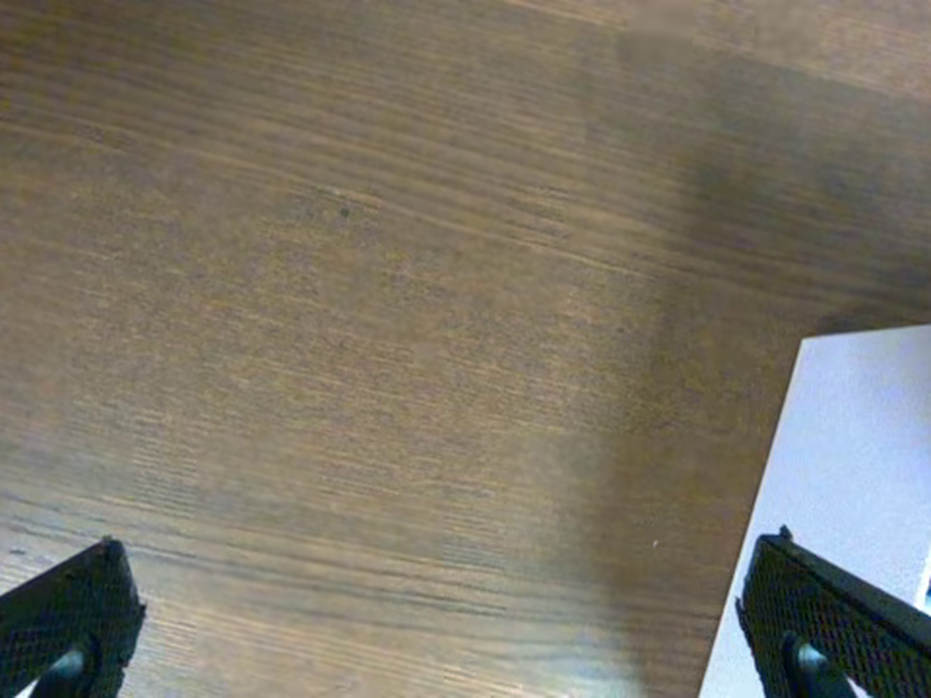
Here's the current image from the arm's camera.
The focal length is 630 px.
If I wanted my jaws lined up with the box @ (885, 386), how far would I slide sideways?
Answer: I'd say 14.8 centimeters to the right.
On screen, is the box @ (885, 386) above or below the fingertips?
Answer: The box @ (885, 386) appears above the fingertips in the photo.
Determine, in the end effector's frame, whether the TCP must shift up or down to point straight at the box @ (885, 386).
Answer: You'd move down.
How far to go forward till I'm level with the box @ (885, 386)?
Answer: Approximately 11.2 centimeters.
